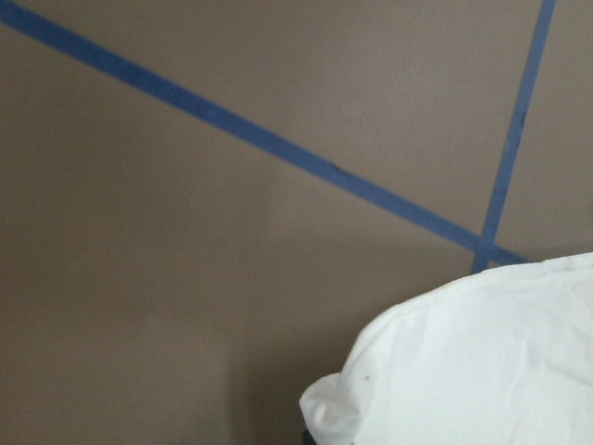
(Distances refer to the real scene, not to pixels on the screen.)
Question: Say how far the point at (220, 247) is from the point at (58, 120). A rough figure will do.
Answer: About 89 millimeters

Question: The point at (220, 247): more than 400 millimeters from the lens or not? Yes or no?
Answer: No

Question: How far is the point at (131, 274) from the point at (202, 291)? A rough figure will do.
Answer: About 32 millimeters

Question: What's the camera's distance to the point at (366, 262)? A rough figure will do.
Answer: About 222 millimeters

Question: Taking depth into account, what's the distance between the point at (69, 257) and the point at (481, 91)? A rough figure will do.
Answer: About 238 millimeters

